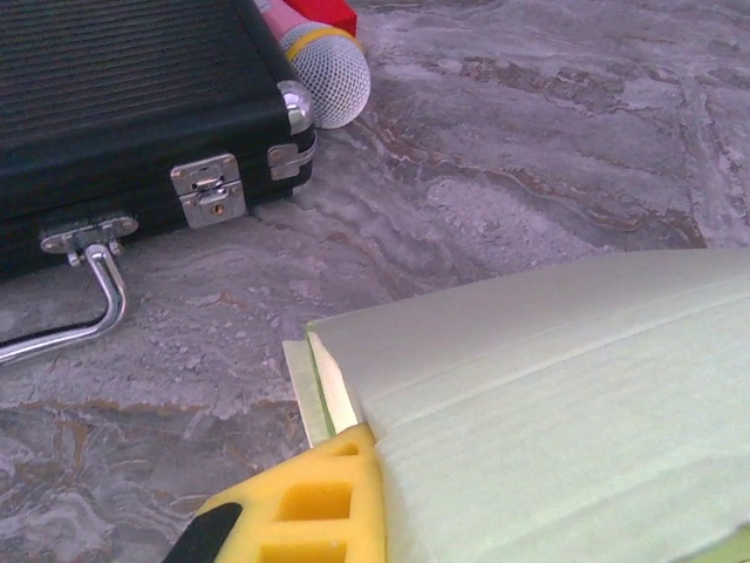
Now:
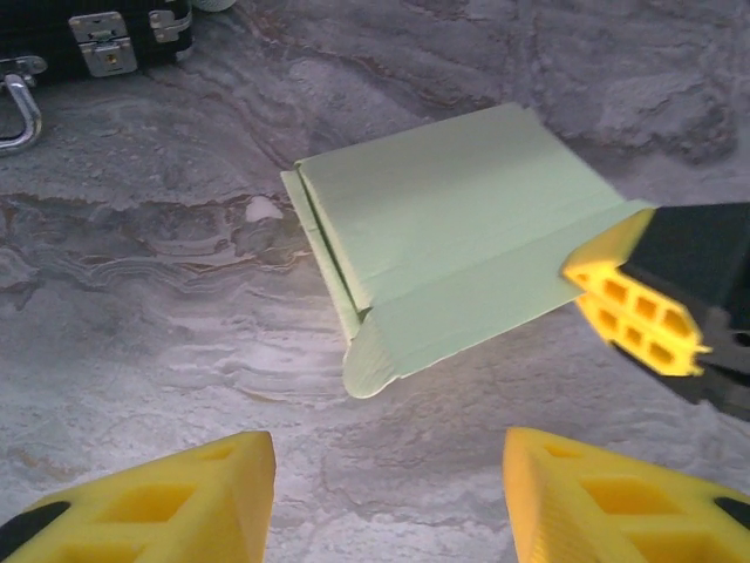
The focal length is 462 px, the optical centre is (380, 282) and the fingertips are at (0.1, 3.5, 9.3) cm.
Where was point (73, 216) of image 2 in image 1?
[163, 432]
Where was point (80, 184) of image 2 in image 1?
[172, 381]
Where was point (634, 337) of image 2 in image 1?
out of view
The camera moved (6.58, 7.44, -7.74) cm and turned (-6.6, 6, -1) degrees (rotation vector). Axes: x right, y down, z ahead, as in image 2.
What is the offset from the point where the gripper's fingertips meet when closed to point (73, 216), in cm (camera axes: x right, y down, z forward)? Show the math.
Match in image 1: (163, 432)
Lens distortion: small
Without the rotation = (163, 432) rotated by (6.6, -6, 1) degrees = (106, 377)
Parallax in y = 377 - 216 = 161 px
Pixels from centre = 377 - 282 = 95 px
Depth = (focal length * move down - pixels from centre * move ahead) / parallax = (462 * 7.44 - 95 * (-7.74)) / 161 = (3437.28 - (-735.3)) / 161 = 4172.58 / 161 = 25.9 cm
Right of the camera ≈ -17.5 cm
Down from the camera ≈ -3.8 cm
Offset = (right, down, depth) - fingertips = (-17.5, -3.8, 25.9) - (0.1, 3.5, 9.3) = (-17.6, -7.3, 16.6) cm
Between the fingers? no
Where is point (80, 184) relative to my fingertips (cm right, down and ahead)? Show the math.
Match in image 1: (172, 381)
Lens distortion: small
Without the rotation = (172, 381) rotated by (6.6, -6, 1) degrees = (114, 326)
Parallax in y = 326 - 184 = 142 px
Pixels from centre = 326 - 282 = 44 px
Depth = (focal length * move down - pixels from centre * move ahead) / parallax = (462 * 7.44 - 44 * (-7.74)) / 142 = (3437.28 - (-340.56)) / 142 = 3777.84 / 142 = 26.6 cm
Right of the camera ≈ -17.6 cm
Down from the camera ≈ -5.7 cm
Offset = (right, down, depth) - fingertips = (-17.6, -5.7, 26.6) - (0.1, 3.5, 9.3) = (-17.7, -9.2, 17.3) cm
Between the fingers? no
